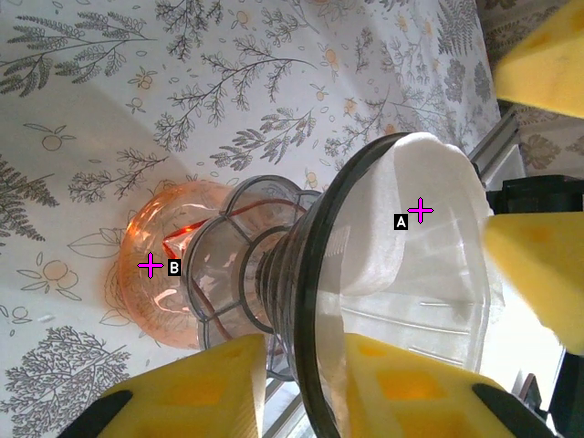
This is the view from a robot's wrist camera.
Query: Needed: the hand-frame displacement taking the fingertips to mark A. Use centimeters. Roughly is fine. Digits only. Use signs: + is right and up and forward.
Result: (5, 1, 6)
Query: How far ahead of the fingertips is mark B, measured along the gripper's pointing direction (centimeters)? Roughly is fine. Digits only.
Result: 11
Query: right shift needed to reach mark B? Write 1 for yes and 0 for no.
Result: 0
